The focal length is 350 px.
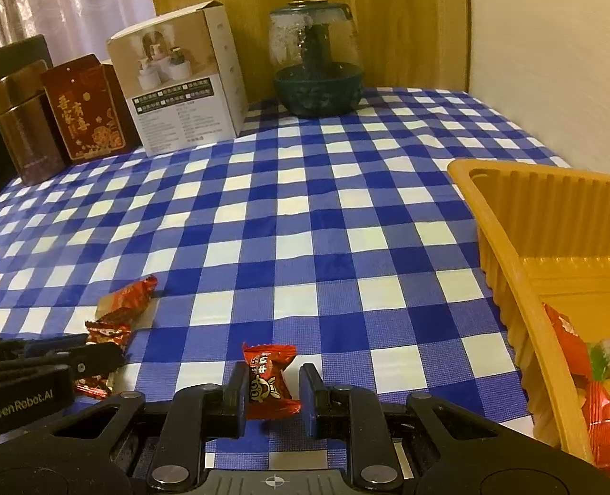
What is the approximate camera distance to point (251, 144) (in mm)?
413

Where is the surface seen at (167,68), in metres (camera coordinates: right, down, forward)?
(-0.159, -0.222, 0.369)

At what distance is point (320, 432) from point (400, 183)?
27.0 centimetres

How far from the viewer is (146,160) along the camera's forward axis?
0.43m

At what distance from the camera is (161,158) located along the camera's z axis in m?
0.42

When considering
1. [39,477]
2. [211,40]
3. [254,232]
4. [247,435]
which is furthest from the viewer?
[211,40]

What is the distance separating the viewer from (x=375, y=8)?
46.1 centimetres

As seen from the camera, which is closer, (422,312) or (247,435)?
(247,435)

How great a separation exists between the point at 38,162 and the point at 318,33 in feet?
1.48

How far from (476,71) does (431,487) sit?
2.115 ft

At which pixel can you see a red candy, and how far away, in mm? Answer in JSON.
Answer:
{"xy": [268, 380], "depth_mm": 130}

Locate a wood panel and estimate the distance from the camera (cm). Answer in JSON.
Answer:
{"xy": [408, 20], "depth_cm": 47.4}

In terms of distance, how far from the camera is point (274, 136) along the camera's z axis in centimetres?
42.2

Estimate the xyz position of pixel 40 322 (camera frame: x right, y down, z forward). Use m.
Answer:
(-0.211, 0.055, 0.222)

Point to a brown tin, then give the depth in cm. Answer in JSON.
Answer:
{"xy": [24, 124], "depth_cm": 39.2}

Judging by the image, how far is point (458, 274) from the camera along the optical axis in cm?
22.5

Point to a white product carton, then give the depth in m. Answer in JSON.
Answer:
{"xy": [179, 81], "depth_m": 0.382}

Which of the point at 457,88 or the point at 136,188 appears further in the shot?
the point at 457,88

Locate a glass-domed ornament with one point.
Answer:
(316, 62)

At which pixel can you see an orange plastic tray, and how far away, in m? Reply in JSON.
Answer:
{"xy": [508, 252], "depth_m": 0.144}

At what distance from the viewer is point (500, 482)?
47 millimetres

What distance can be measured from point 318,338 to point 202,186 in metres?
0.22

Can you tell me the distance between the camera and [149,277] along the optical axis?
229 millimetres
